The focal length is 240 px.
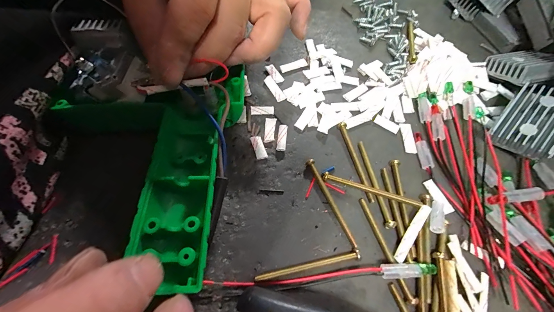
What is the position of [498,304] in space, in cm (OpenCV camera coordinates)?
(11.2, 7.5, 12.4)

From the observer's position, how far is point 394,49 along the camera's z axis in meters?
0.20

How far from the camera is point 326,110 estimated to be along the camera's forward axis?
176 millimetres

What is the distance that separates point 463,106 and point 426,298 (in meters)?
0.13

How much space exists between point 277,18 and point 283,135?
0.227 feet

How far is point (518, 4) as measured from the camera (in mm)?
199

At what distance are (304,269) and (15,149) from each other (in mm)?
163

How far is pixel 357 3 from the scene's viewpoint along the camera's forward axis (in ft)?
0.77

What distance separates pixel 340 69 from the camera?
19.3 cm

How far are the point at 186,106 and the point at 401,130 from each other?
0.483 ft

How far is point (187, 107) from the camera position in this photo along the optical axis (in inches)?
6.27

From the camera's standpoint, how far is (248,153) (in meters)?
0.16

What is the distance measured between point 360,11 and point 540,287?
236mm

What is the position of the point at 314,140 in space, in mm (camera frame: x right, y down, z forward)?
(26, -10, 168)

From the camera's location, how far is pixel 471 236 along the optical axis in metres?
0.14

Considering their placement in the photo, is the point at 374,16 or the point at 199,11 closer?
the point at 199,11

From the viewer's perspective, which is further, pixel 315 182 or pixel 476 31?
pixel 476 31

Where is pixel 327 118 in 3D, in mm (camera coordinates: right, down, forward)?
(36, -27, 174)

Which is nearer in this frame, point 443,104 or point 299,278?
point 299,278

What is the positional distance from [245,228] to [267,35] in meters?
0.11

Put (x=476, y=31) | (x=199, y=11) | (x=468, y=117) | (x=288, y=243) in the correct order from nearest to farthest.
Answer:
(x=199, y=11) < (x=288, y=243) < (x=468, y=117) < (x=476, y=31)

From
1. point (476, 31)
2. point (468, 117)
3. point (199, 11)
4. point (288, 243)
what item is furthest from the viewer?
point (476, 31)

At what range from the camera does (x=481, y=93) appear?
7.25 inches
